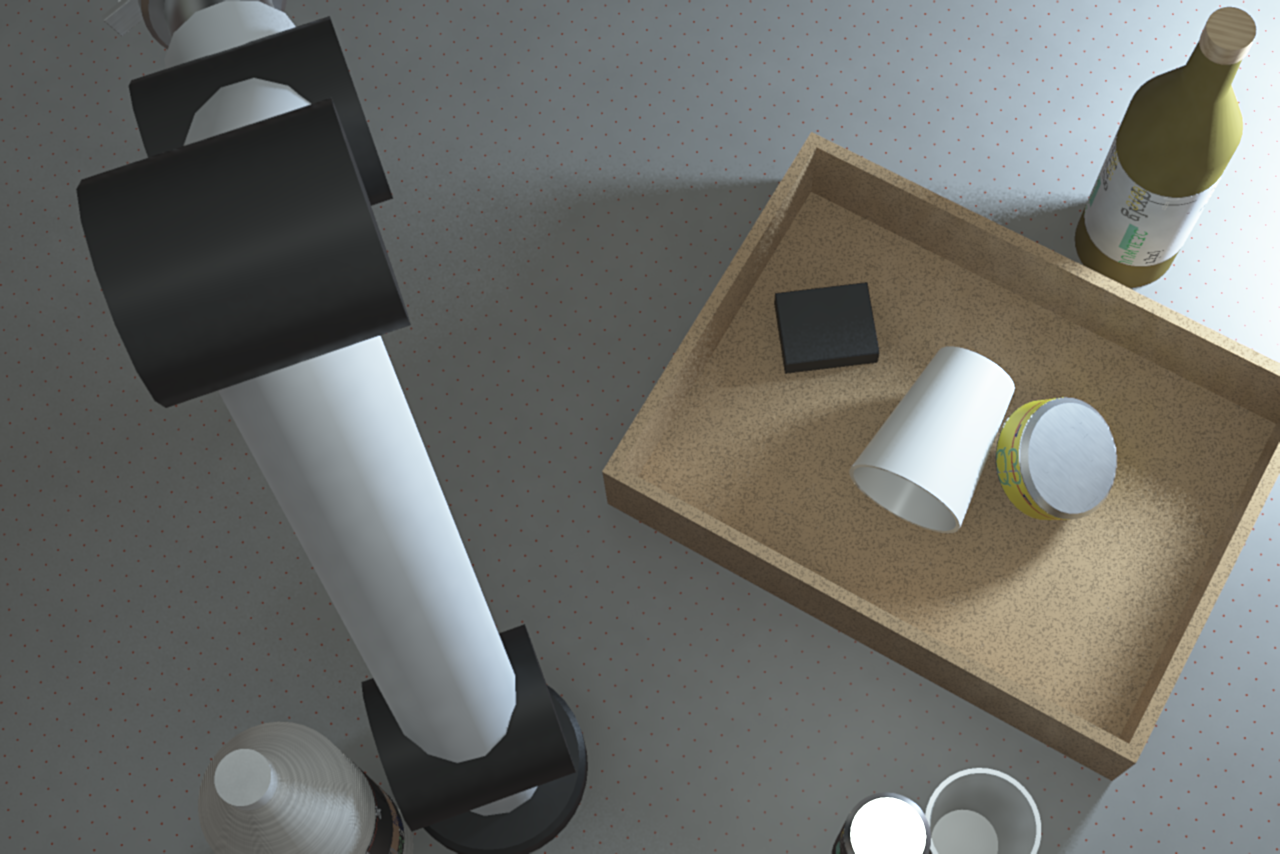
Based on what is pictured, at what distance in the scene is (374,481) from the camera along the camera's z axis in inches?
33.40

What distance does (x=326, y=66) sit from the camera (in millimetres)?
908

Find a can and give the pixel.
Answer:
[1056,459]

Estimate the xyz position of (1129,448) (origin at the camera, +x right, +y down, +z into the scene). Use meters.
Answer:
(0.354, 0.016, 1.348)

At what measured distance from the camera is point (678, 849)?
4.156 feet

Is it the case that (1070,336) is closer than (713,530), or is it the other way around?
(713,530)

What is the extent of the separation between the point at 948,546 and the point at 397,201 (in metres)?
0.494

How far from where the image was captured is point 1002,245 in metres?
1.336

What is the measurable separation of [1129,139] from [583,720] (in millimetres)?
539

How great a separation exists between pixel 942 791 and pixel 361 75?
71.6 centimetres

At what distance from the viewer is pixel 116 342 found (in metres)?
1.406

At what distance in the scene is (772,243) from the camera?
1385mm

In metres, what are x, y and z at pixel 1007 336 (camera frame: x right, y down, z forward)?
(0.272, -0.067, 1.380)

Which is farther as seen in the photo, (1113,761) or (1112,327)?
(1112,327)

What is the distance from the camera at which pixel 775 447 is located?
1.357 meters

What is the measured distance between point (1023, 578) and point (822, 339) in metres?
0.224

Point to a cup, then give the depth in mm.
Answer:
(936, 441), 1269 mm

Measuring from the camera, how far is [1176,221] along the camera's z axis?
1.287m
